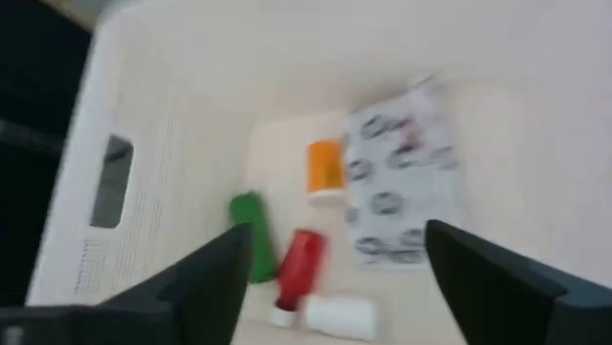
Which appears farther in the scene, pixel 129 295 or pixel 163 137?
pixel 163 137

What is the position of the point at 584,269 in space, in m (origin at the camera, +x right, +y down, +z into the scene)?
(0.221, 0.077, 0.247)

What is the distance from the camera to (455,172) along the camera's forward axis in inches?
11.72

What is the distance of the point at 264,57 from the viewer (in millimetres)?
297

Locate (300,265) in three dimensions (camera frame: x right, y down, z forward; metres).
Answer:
(-0.006, 0.097, 0.329)

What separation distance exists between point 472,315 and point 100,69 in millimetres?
288

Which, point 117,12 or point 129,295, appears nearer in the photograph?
point 129,295

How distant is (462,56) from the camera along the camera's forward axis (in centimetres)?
28.7

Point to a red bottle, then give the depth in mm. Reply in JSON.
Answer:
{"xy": [300, 268], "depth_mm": 329}

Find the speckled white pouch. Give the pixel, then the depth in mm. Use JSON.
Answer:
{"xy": [397, 173], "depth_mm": 295}

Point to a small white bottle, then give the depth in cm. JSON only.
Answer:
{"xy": [341, 317], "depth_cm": 31.0}

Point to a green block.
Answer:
[257,234]

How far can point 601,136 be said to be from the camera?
0.263 meters

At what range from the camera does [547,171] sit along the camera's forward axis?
0.273m

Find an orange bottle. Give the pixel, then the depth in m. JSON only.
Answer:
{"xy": [324, 170], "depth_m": 0.335}

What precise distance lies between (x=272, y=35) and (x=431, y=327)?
11.55 inches

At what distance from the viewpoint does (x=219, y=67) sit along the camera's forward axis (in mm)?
310

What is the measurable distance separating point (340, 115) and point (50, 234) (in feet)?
0.946

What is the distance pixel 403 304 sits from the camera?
0.295 metres

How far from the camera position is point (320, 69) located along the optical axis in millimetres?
312

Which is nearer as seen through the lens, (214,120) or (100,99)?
(100,99)

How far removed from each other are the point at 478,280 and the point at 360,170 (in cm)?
23.5
